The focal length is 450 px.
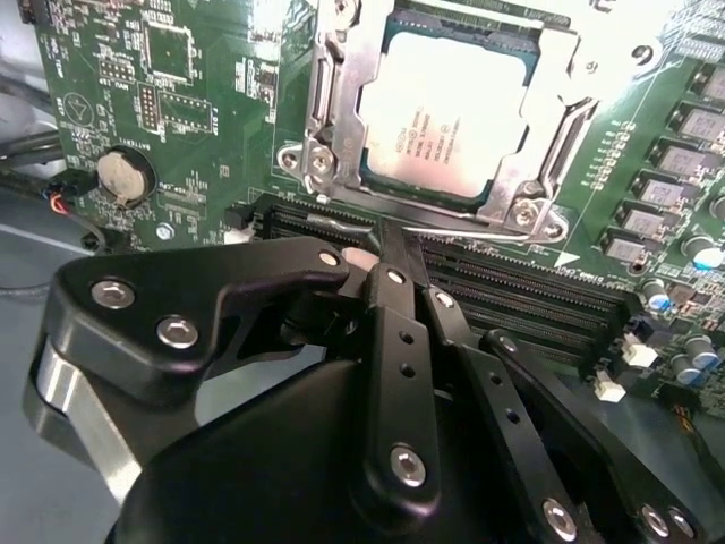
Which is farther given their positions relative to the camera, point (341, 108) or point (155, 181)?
point (155, 181)

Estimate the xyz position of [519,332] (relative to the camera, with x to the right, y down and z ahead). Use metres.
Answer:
(0.063, 0.025, 0.179)

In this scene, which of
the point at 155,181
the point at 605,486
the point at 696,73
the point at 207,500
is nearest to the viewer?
the point at 207,500

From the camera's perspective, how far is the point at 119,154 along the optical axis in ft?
0.56

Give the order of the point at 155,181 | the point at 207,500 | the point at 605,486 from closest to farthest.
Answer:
the point at 207,500, the point at 605,486, the point at 155,181

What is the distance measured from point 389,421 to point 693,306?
0.478 feet

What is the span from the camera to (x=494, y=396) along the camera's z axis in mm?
88

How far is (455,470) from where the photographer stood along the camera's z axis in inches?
2.94

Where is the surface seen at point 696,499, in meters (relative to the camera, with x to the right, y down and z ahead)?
(0.115, 0.079, 0.153)

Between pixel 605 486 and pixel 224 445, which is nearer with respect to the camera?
pixel 224 445

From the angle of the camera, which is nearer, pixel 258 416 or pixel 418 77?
pixel 258 416

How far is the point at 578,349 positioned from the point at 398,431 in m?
0.13

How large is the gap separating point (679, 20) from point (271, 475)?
14.2 centimetres

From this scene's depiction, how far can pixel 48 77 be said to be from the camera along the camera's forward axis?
0.16 metres

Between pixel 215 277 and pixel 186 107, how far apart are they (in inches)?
3.97

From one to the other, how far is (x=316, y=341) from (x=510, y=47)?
0.309 feet

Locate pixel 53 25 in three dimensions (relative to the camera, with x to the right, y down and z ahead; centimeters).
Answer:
(-10.6, -8.4, 15.3)

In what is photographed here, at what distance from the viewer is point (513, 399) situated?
0.09 m

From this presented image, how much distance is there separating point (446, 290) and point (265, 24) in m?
0.11

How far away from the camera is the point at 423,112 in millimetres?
134

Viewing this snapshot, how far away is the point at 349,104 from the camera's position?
0.14 m

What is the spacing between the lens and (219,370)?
0.308ft

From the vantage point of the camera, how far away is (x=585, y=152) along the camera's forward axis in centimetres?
13.8
